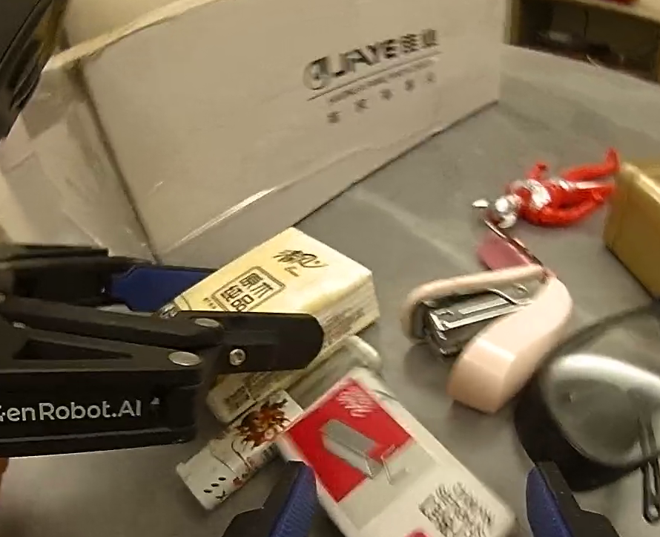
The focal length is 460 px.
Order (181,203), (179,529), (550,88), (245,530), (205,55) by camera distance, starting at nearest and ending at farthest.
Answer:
(245,530)
(179,529)
(205,55)
(181,203)
(550,88)

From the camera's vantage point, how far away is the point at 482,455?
0.13m

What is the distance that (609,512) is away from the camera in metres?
0.11

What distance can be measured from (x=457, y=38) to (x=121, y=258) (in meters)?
0.25

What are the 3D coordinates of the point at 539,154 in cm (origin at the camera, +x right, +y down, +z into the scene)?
(13.5, -8.2, 27.8)

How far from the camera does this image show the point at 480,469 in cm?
13.0

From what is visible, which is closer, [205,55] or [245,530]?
[245,530]

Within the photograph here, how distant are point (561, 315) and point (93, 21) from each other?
5.06 m

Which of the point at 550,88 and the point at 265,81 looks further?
the point at 550,88

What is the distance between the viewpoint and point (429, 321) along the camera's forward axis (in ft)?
0.51

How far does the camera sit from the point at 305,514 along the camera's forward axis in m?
0.10

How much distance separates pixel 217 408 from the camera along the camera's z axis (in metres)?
0.14

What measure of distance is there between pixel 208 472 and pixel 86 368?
7.4cm

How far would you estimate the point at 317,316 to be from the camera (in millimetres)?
157

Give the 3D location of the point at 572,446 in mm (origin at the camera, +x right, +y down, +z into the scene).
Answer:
(68, 49, 108)

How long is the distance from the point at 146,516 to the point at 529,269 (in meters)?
0.17

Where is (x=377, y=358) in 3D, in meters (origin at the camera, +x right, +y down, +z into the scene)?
(0.018, 0.033, 0.166)

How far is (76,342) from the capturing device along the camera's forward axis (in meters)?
0.09

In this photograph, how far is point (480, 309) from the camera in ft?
0.51

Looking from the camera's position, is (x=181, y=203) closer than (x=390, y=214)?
Yes

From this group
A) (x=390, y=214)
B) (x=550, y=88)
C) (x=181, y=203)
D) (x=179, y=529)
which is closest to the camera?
(x=179, y=529)
